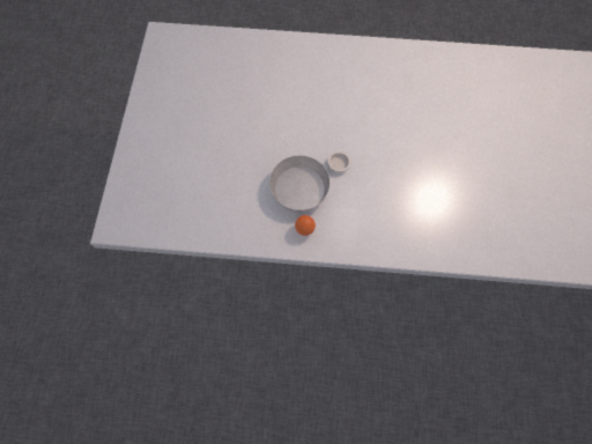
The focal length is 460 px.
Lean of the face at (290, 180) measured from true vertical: 90 deg
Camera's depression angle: 69 deg
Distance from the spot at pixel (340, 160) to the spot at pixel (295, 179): 0.112 m
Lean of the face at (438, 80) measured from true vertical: 90 deg
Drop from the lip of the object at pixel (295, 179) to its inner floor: 0.032 m
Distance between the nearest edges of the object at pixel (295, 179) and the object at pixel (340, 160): 0.018 m
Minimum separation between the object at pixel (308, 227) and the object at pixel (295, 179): 0.010 m
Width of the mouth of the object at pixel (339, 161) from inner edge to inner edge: 0.042 m
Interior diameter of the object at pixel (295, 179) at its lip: 0.126 m
